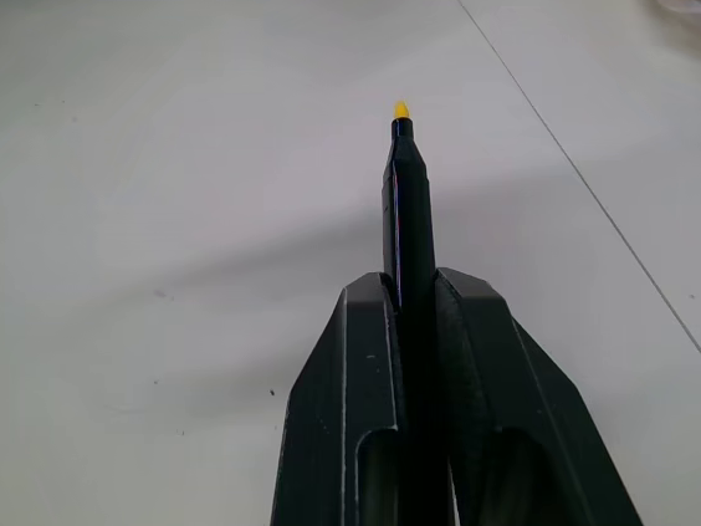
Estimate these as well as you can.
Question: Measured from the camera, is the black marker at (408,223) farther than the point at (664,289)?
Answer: no

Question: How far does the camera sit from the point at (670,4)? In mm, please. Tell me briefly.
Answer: It's 284 mm away.

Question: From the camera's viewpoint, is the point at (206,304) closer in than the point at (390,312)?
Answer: no

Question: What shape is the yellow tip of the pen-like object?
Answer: Tapered, like a small cone

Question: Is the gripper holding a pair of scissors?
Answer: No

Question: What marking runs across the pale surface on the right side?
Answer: A thin, dark diagonal line

